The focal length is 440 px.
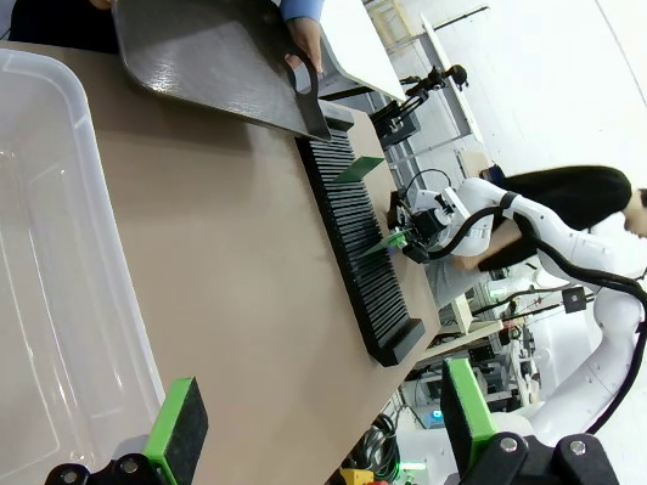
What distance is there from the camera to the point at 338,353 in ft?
2.162

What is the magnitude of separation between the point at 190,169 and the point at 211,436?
305 mm

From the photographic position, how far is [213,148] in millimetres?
555

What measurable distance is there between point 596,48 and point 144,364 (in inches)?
160.41

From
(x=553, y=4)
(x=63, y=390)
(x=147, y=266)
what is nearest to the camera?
(x=63, y=390)

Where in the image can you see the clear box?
(3, 321)

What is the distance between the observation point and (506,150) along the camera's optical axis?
352.6 cm

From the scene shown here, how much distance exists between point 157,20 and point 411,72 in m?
3.725

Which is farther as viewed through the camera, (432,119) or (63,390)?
(432,119)

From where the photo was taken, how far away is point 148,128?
46.5 cm

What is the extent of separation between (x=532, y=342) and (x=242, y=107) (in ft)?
9.660

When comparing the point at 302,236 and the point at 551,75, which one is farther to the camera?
the point at 551,75

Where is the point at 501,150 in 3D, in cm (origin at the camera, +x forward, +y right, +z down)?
(354.8, 154.0, -80.1)

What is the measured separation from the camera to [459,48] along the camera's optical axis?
3.550 metres

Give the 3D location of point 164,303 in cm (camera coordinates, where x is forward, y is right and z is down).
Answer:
(41.6, -15.7, 6.0)

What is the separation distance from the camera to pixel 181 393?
0.122m

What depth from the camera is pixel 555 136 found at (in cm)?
331.8

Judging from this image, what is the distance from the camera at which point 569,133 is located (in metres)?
3.257
